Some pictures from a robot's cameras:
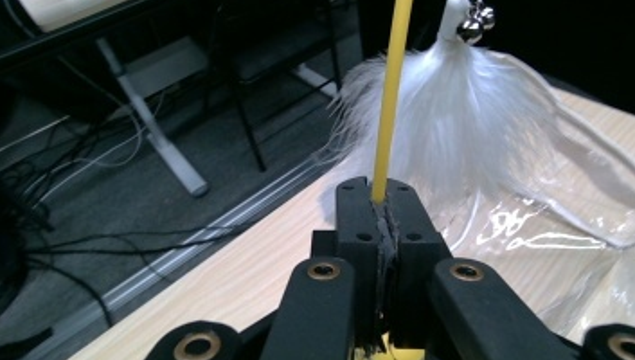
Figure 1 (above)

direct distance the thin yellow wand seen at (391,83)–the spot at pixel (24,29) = 1.307 m
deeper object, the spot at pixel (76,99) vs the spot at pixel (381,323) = The spot at pixel (76,99)
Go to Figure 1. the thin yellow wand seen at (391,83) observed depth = 0.091 m
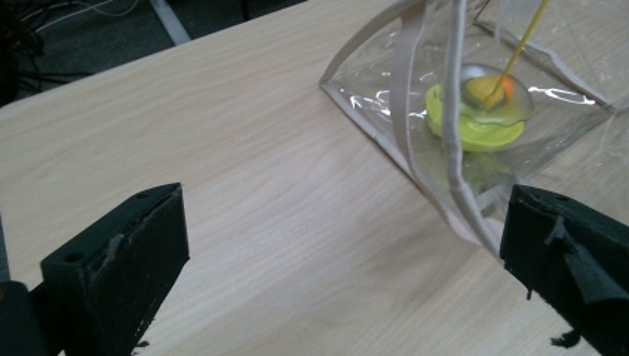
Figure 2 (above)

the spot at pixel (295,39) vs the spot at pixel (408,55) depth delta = 0.202 m
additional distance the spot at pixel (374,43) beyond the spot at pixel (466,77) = 0.113 m
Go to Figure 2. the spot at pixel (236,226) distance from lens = 0.270 m
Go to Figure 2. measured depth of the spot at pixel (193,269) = 0.251 m
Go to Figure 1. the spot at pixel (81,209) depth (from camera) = 1.600 m
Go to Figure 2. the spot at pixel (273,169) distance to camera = 0.300 m
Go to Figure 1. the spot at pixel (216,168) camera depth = 1.629 m
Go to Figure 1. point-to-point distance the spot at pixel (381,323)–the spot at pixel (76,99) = 2.118 m
